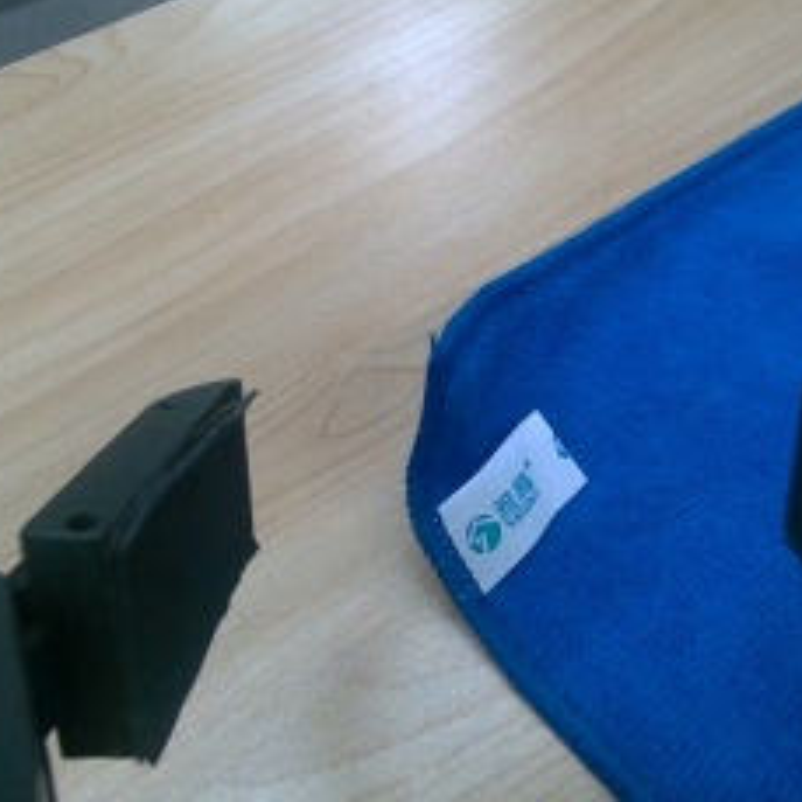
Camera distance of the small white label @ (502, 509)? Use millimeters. It's roughly 158mm from the lens.
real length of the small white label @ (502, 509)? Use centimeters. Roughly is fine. Somewhere around 3cm.
